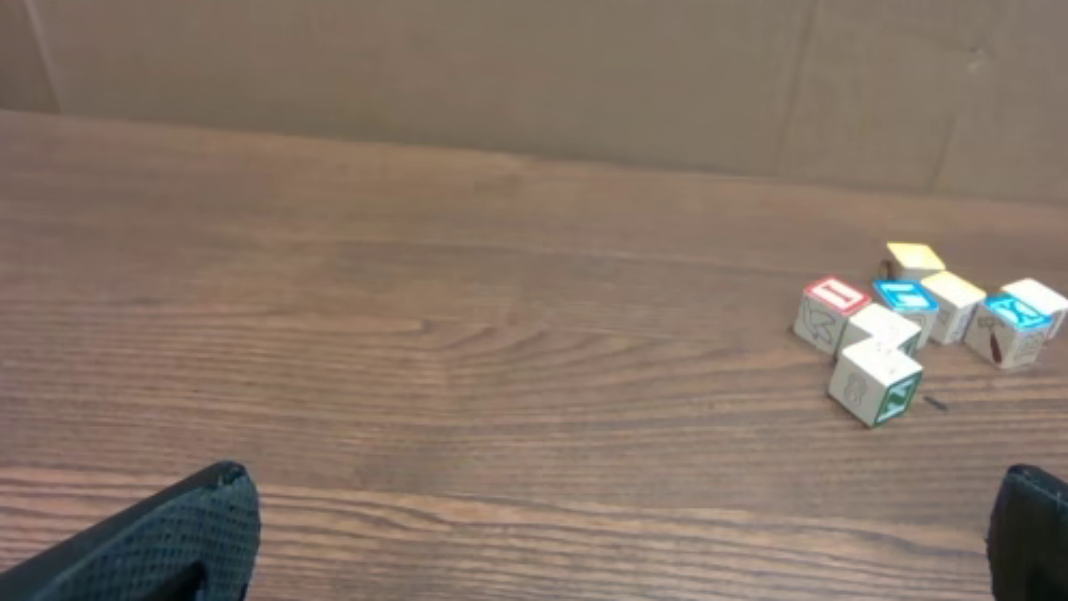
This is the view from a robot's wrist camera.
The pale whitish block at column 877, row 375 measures 4cm across.
